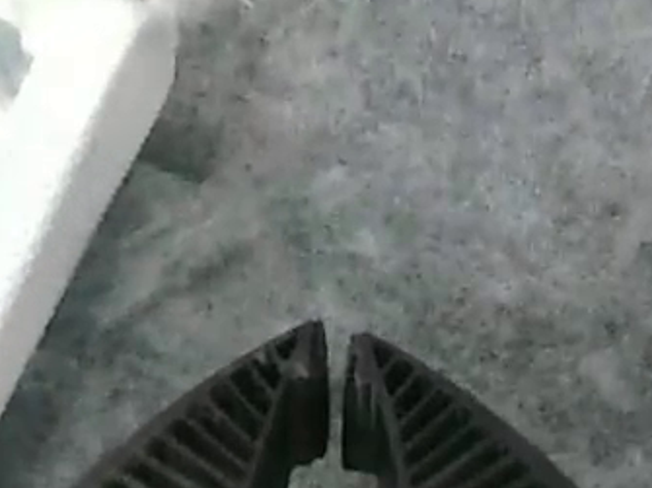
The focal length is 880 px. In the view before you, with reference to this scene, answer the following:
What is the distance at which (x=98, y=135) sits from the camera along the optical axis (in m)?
0.149

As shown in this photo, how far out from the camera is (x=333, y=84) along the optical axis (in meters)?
0.161

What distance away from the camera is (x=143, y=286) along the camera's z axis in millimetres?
158

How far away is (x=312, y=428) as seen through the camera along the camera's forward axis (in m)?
0.124

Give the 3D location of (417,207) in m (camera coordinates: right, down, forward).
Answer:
(0.016, -0.007, 0.157)

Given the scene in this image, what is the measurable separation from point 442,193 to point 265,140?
0.034 meters

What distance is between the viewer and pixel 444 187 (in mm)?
157

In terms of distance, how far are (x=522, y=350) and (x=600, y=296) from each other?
0.056 feet

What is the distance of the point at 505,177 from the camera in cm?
15.6

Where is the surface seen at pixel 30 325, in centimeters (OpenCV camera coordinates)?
(-4.9, 1.3, 15.2)

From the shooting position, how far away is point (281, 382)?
0.121 meters

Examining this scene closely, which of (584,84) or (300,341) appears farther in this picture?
(584,84)

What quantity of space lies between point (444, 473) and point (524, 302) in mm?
58

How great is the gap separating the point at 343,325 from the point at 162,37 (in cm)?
5.9

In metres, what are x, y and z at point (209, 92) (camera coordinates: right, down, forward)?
(-0.021, -0.028, 0.162)

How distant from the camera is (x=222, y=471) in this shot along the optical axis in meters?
0.106

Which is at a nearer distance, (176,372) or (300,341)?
(300,341)

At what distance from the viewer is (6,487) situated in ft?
0.513

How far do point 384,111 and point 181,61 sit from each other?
1.52 inches

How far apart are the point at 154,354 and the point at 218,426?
0.157 ft

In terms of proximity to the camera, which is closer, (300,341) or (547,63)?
(300,341)
